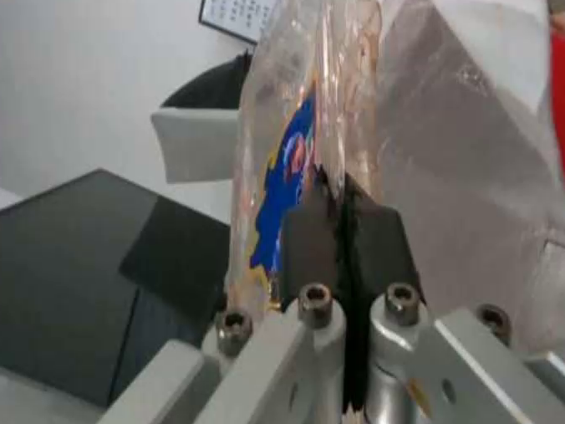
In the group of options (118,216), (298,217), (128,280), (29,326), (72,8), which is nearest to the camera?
(298,217)

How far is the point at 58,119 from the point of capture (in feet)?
9.144

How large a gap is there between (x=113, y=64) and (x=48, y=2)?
47.3cm

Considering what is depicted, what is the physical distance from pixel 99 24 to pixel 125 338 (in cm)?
225.6

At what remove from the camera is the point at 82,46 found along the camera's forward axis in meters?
2.655

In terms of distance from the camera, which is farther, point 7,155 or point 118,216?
point 7,155

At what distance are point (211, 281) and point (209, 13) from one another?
1.686 metres

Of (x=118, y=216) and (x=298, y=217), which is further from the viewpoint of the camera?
(x=118, y=216)

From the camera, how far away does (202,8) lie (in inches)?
96.41

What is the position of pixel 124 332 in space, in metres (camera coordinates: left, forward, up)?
(0.319, 0.844, -0.183)

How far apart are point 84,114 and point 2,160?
0.620 m

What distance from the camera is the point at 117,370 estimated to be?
75.0 cm

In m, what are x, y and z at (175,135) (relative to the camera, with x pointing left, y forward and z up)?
(0.406, 1.562, 0.221)

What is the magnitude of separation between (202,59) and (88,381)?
7.091ft

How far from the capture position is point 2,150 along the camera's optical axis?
280.3 cm

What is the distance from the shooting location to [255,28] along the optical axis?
8.125 feet

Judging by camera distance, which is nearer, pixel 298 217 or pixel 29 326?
pixel 298 217

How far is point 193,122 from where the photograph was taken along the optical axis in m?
1.500

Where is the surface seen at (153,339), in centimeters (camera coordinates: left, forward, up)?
(26.7, 86.1, -19.9)

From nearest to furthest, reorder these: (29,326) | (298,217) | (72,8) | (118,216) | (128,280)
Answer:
(298,217)
(29,326)
(128,280)
(118,216)
(72,8)

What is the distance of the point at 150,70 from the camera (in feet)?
8.777

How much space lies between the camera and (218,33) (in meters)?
2.594

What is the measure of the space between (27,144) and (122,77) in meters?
0.773
